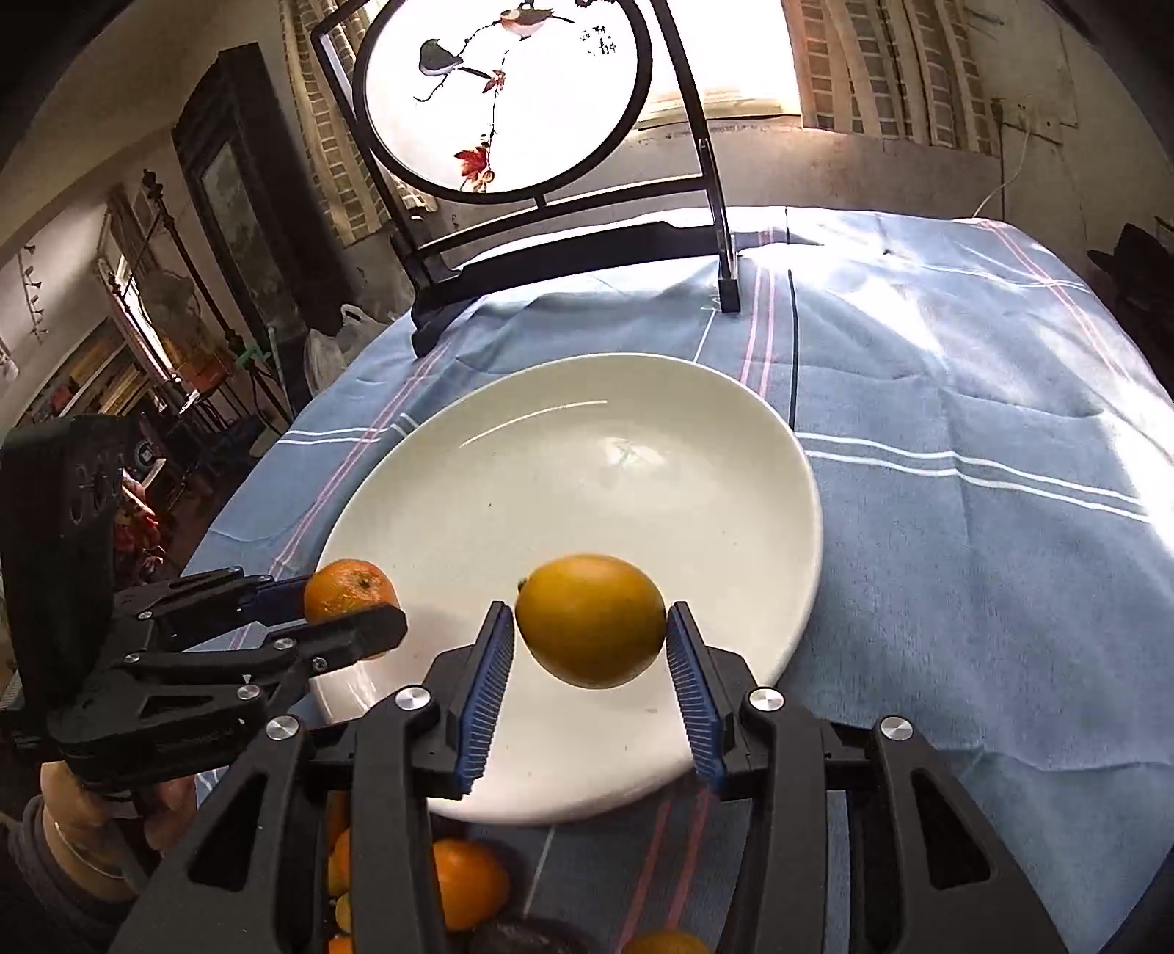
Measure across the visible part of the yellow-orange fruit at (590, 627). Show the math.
Physical size ≈ 3.7 cm
Edges: (590, 554), (590, 689)
Size in the image = 689 - 554 = 135 px
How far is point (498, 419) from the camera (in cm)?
29.0
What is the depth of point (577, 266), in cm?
42.3
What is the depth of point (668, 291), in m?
0.405
